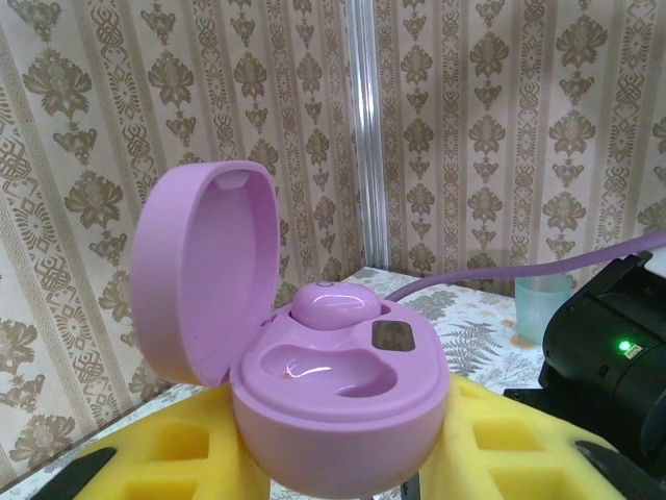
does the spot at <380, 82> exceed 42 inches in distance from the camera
No
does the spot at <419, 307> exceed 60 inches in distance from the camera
No
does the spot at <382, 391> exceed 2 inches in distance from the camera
Yes
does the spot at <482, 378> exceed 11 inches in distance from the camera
Yes
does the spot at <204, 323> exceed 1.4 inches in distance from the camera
Yes
